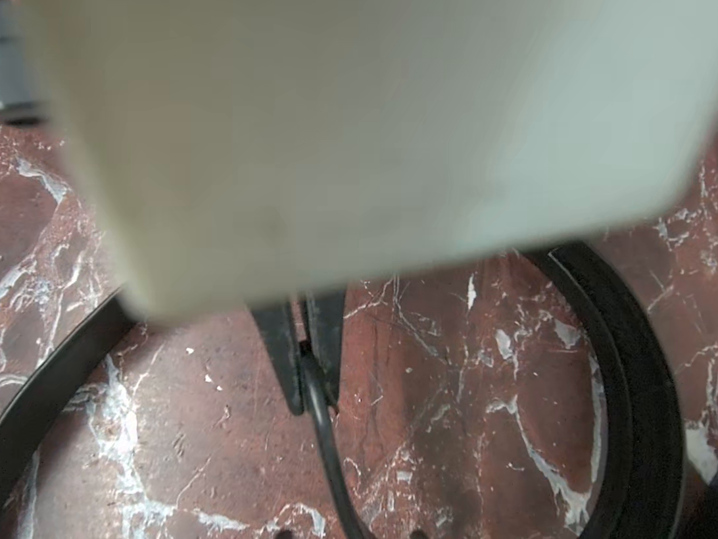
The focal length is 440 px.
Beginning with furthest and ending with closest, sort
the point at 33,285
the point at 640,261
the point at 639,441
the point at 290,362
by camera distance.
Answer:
the point at 640,261, the point at 33,285, the point at 639,441, the point at 290,362

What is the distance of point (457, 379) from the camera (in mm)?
209

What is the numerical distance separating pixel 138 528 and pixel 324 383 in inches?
5.31

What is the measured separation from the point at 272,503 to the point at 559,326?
15.6 centimetres

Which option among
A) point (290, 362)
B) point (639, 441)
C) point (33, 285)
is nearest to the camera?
point (290, 362)

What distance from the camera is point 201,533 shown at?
18.5cm

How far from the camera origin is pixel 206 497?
189 mm

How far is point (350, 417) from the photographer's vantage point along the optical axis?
20.1 centimetres

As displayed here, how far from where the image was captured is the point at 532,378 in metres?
0.21

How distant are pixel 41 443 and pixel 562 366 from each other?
243 millimetres

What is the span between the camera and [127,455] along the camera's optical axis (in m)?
0.19

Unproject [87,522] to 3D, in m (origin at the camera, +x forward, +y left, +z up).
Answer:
(0.183, 0.118, -0.102)

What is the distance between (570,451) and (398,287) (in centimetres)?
10.7

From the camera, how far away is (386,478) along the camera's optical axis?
19.5 cm

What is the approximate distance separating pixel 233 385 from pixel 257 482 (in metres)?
0.04

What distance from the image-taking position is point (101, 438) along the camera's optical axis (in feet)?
0.63

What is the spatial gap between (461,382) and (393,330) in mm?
40

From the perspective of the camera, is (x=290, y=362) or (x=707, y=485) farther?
(x=707, y=485)

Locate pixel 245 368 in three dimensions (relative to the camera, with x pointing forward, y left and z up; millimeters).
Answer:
(204, 53, -44)

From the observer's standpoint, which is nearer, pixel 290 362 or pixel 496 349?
pixel 290 362

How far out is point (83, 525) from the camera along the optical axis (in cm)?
18.2

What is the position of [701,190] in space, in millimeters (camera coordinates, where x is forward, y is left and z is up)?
(242, -181, 38)
